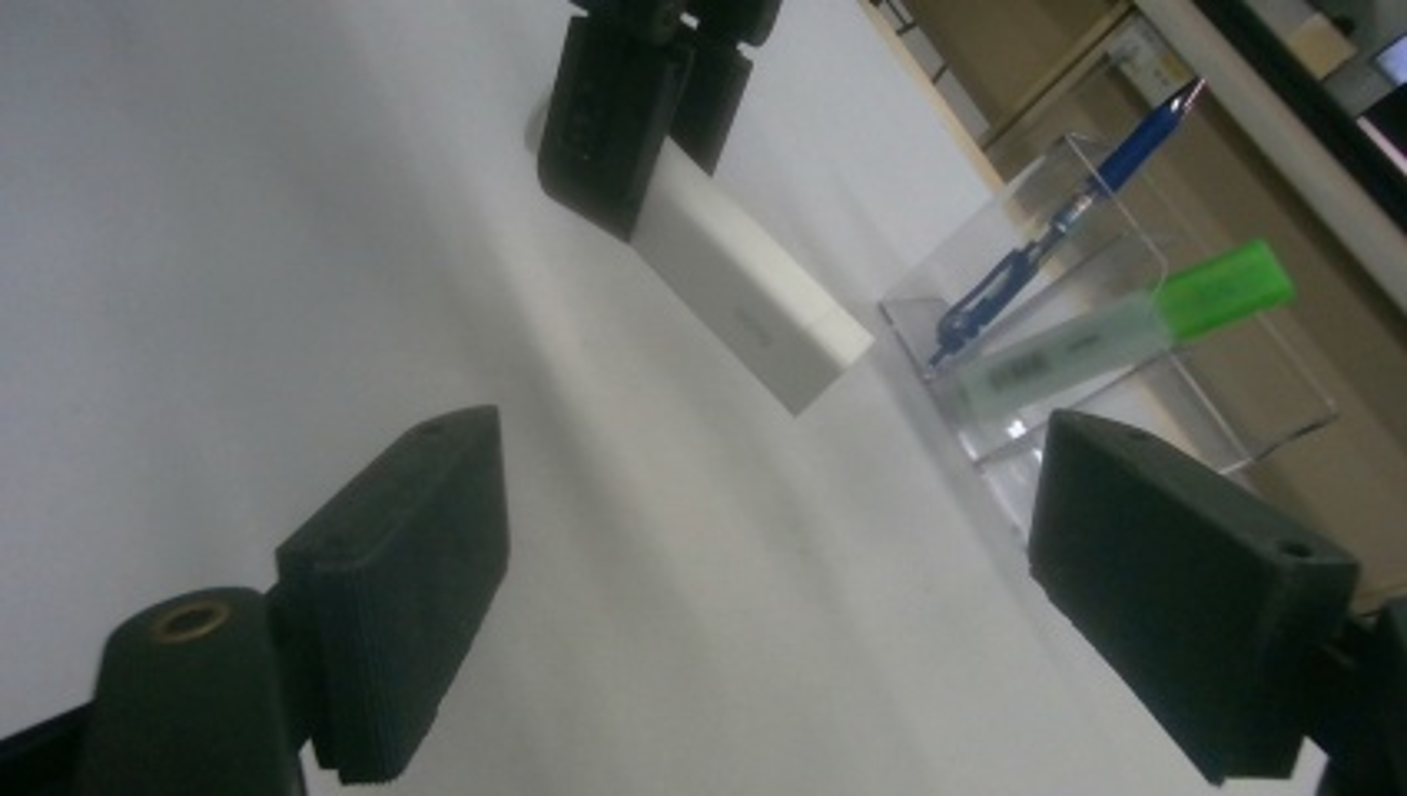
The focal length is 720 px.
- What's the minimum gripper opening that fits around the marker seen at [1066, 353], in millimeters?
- 22 mm
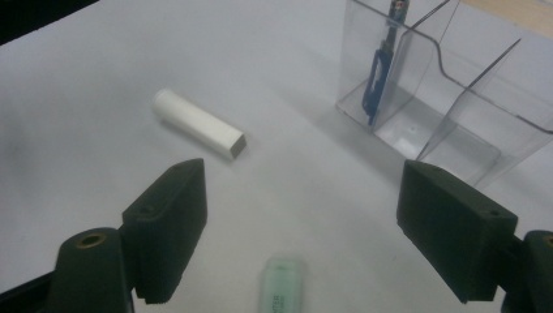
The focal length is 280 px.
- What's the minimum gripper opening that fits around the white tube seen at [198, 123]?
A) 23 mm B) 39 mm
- A)
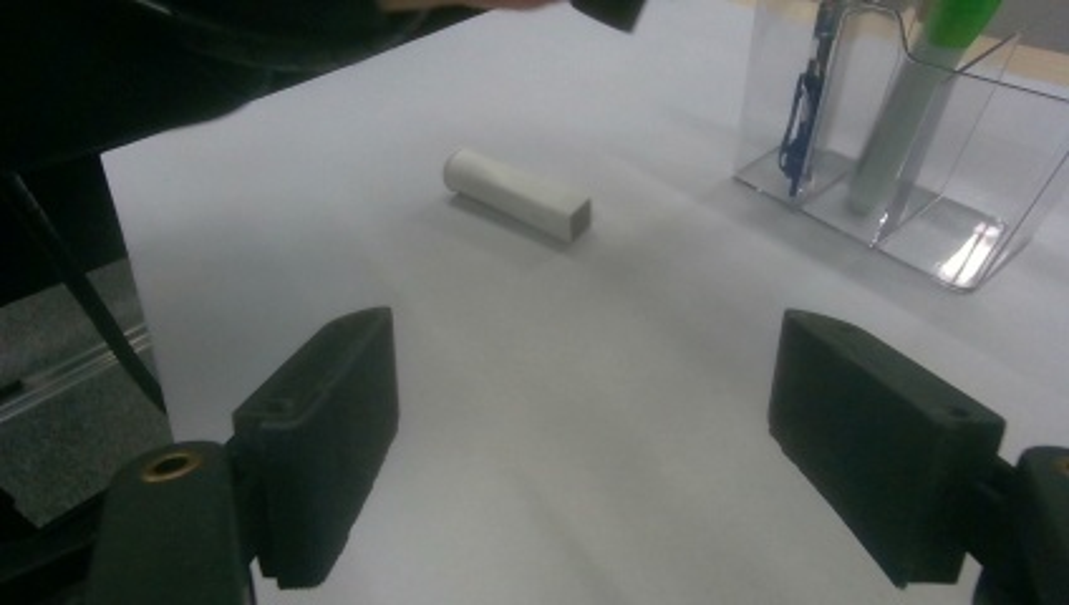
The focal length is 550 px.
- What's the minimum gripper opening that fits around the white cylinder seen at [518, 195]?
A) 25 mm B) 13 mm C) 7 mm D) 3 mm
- A)
